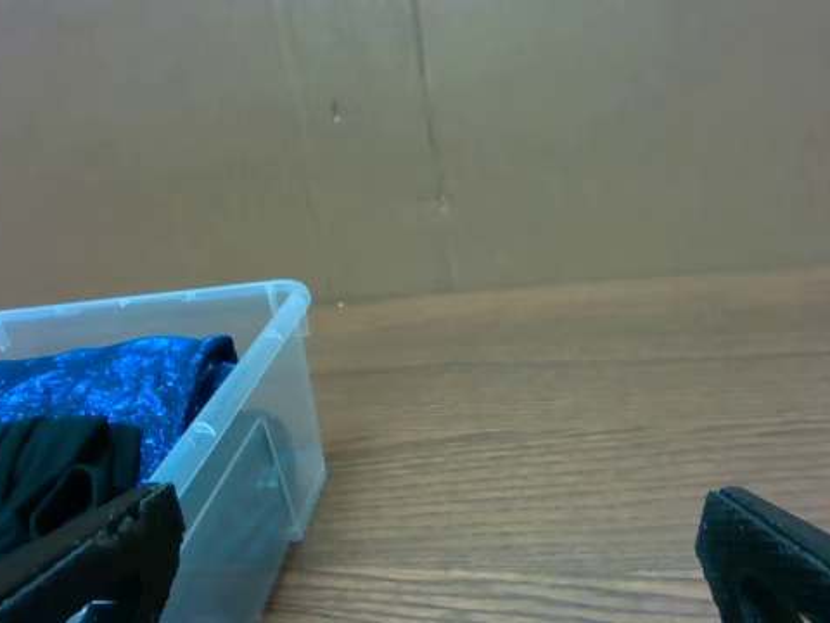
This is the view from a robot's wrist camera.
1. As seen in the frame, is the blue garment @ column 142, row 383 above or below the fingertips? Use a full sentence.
In the frame, the blue garment @ column 142, row 383 is above the fingertips.
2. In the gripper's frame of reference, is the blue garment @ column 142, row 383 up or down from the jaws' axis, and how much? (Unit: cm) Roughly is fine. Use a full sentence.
The up/down offset of the blue garment @ column 142, row 383 from the tool axis, in the tool frame, is 9cm down.
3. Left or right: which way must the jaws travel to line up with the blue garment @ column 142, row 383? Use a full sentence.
Relative to the gripper, the blue garment @ column 142, row 383 is on the left.
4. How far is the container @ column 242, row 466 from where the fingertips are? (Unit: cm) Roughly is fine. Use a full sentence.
The container @ column 242, row 466 lies roughly 21cm from the fingertips.
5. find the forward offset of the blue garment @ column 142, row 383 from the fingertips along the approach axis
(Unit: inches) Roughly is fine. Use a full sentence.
Counting only the direction the gripper points, the blue garment @ column 142, row 383 is ahead of the jaw tips by 7in.
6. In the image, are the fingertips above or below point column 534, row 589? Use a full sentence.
The fingertips appear above point column 534, row 589 in the image.
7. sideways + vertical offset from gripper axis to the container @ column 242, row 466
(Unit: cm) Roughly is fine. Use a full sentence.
The in-plane displacement from the gripper axis to the container @ column 242, row 466 amounts to 10cm left and 11cm down.
